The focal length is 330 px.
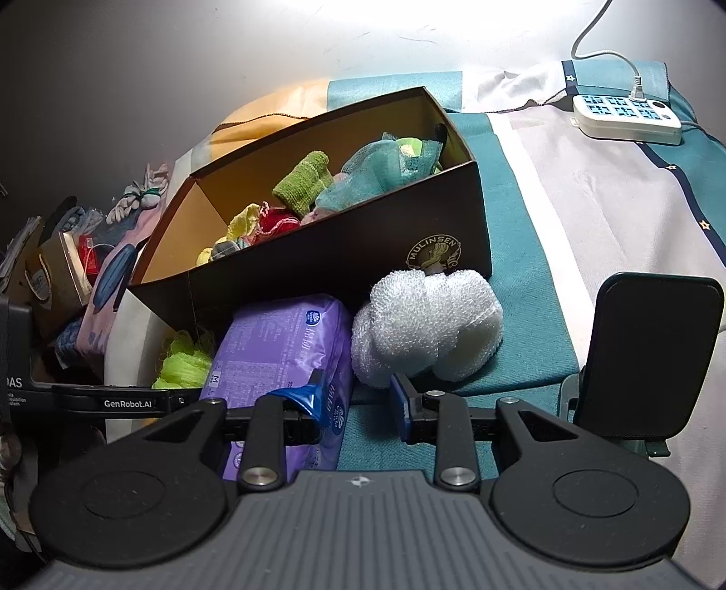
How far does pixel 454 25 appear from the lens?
419mm

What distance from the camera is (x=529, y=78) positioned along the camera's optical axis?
1.430ft

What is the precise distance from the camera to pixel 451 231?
0.775 feet

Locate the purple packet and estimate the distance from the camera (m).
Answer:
[282, 344], 0.224 m

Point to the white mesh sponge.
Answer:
(426, 327)

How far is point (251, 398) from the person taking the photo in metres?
0.21

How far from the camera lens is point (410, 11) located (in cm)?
41.4

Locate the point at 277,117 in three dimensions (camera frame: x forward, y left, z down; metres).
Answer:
(0.530, 0.148, -0.315)

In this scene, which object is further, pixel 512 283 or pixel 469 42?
pixel 469 42

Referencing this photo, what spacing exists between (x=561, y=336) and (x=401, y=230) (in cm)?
14.4

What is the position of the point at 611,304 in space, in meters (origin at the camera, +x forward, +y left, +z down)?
(0.111, -0.103, 0.004)

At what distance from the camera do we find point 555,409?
0.19m

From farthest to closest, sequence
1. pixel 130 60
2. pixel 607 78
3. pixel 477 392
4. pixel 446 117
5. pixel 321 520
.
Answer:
pixel 130 60 → pixel 607 78 → pixel 446 117 → pixel 477 392 → pixel 321 520

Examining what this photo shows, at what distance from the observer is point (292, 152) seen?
0.39 meters

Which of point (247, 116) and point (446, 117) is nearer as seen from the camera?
point (446, 117)

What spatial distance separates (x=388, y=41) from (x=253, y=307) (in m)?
0.51

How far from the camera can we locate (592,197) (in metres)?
0.28

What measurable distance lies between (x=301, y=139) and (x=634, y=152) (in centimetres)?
43.6

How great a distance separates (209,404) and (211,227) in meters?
0.41
